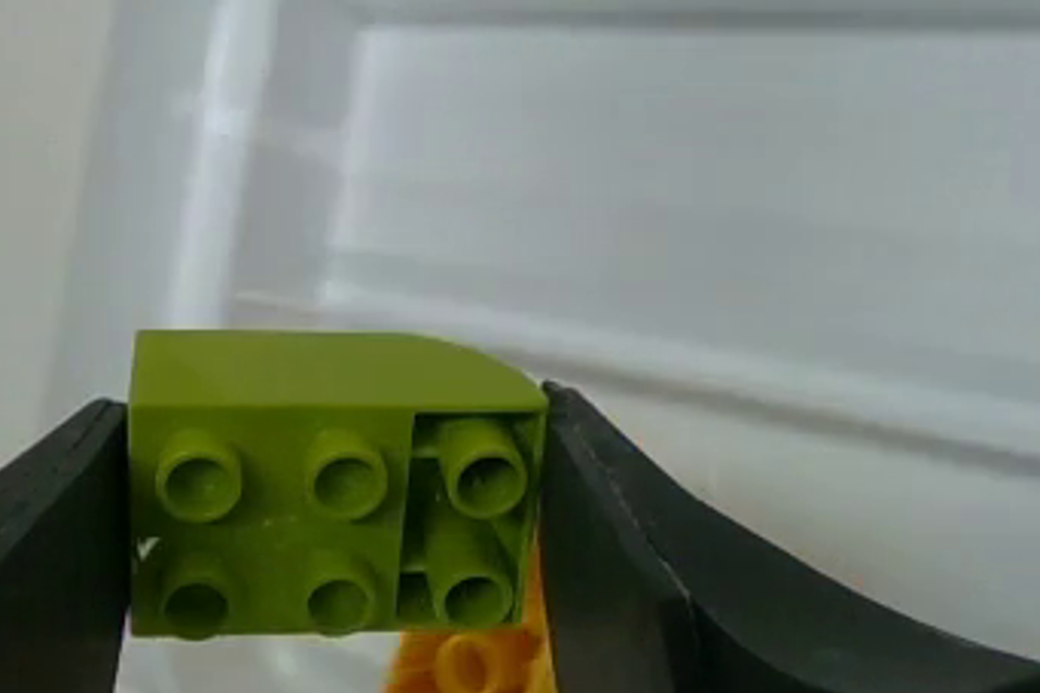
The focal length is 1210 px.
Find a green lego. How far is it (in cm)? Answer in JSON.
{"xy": [330, 483], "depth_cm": 12.6}
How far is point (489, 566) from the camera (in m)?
0.130
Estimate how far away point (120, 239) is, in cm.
34.0
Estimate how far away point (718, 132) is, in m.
0.257
